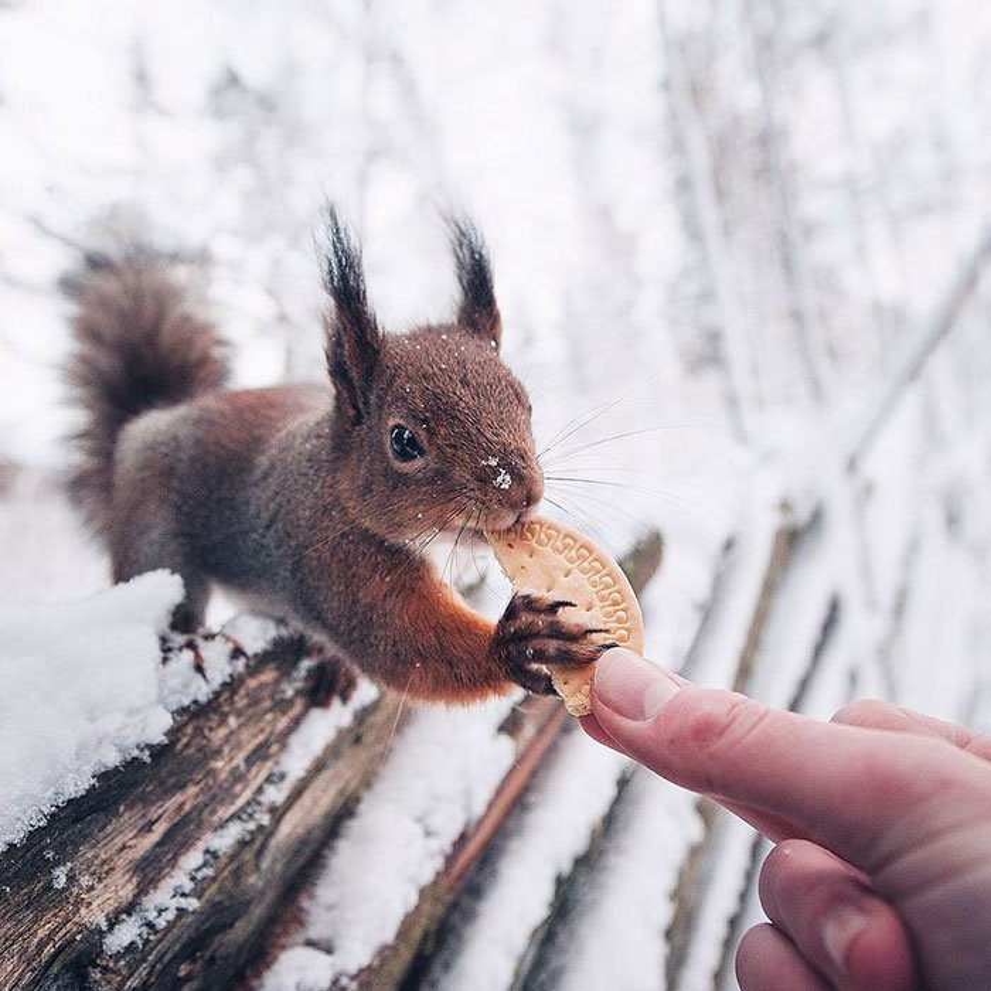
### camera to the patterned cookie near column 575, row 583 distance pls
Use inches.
Approximately 8.4 in.

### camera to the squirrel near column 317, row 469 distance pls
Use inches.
Approximately 10.6 in.

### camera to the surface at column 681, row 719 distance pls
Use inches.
Approximately 6.9 in.

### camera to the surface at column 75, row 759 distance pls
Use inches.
Approximately 7.5 in.

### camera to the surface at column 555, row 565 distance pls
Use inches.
Approximately 8.5 in.

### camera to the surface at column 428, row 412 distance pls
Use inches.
Approximately 9.3 in.

